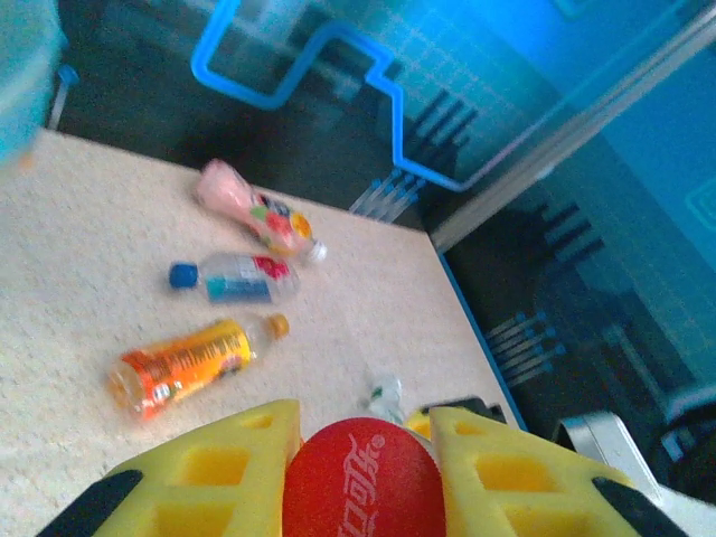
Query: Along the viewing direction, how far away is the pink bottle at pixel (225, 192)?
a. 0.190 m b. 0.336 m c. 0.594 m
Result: c
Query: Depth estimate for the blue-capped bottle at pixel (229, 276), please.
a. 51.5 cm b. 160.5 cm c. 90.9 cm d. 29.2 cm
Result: a
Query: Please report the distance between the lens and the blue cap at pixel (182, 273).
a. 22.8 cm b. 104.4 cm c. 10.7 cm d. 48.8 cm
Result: d
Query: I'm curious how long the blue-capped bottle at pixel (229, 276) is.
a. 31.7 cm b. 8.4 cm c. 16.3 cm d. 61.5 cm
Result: c
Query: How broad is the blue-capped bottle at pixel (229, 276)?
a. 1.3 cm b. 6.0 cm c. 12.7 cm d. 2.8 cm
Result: b
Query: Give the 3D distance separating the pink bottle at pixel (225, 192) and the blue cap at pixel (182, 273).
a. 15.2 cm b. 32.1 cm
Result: a
